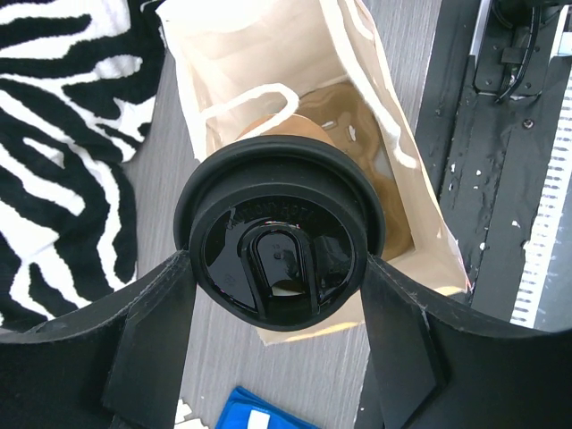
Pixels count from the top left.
Looking through the camera, the spot at <354, 214> is about 13.1 cm away.
The estimated depth of the spot at <505, 172> from the camera is 40.0 cm.
Looking through the camera, the spot at <388, 16> is about 43.5 cm away.
Taking depth into account, the spot at <354, 214> and the spot at <505, 172> are 35.5 cm apart.
In the comparison between the spot at <546, 342> and the spot at <110, 175>, the closer to the camera is the spot at <546, 342>.
